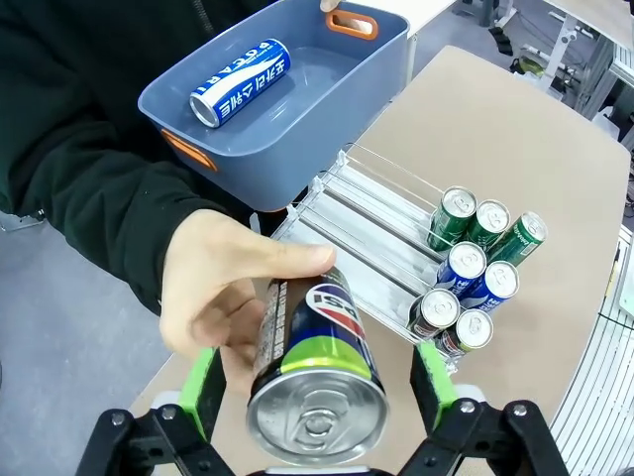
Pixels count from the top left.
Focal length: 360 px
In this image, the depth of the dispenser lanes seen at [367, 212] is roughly 63.3 cm.
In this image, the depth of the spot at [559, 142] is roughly 68.2 cm.
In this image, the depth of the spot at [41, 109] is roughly 29.4 cm.
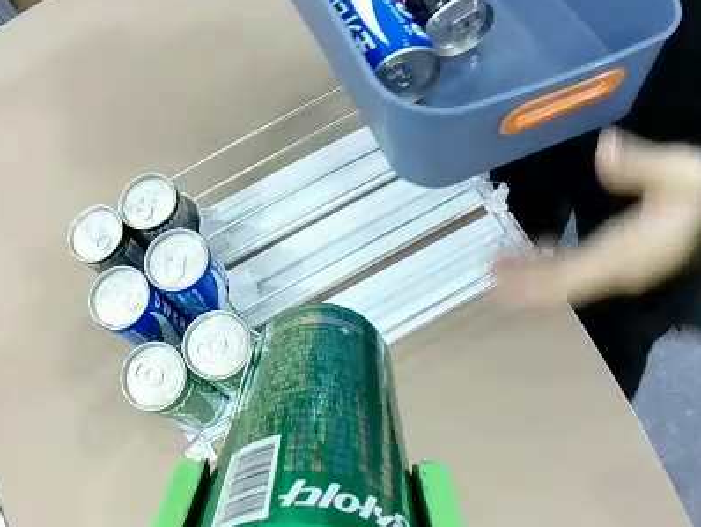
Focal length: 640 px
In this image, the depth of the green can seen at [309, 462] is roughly 11.7 cm.
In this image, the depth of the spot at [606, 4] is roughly 36.7 cm.
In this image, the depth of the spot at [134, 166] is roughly 66.9 cm.
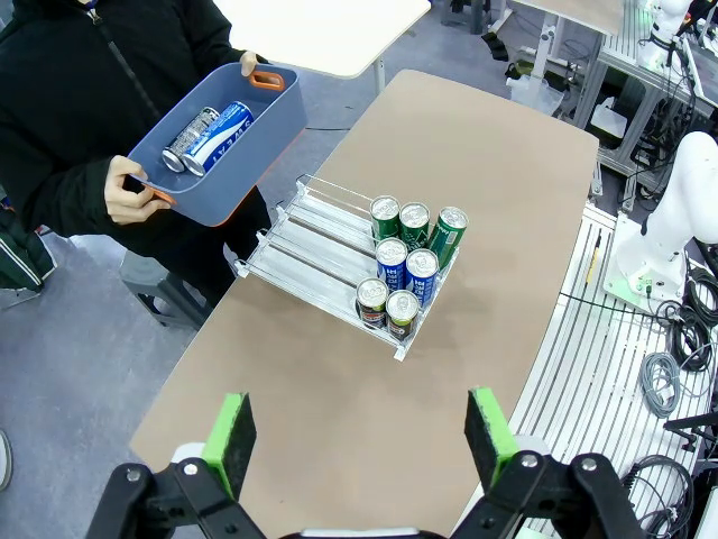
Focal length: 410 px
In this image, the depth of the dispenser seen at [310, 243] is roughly 82.8 cm.
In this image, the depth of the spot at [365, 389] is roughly 69.1 cm.
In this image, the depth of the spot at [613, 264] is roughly 87.7 cm.
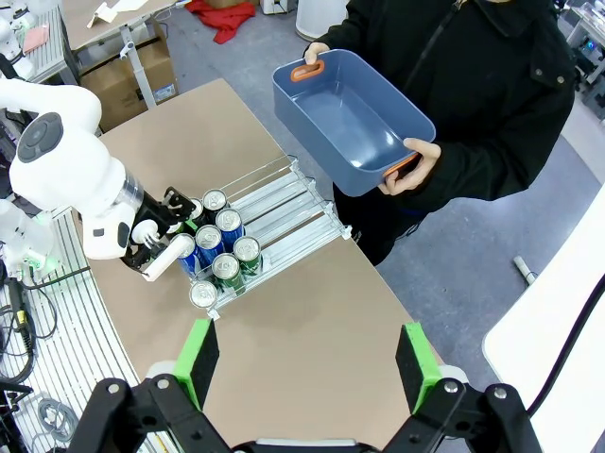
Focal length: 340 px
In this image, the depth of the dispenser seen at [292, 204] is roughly 83.9 cm.
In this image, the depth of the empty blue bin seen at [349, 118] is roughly 65.2 cm.
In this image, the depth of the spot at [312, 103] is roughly 66.1 cm.
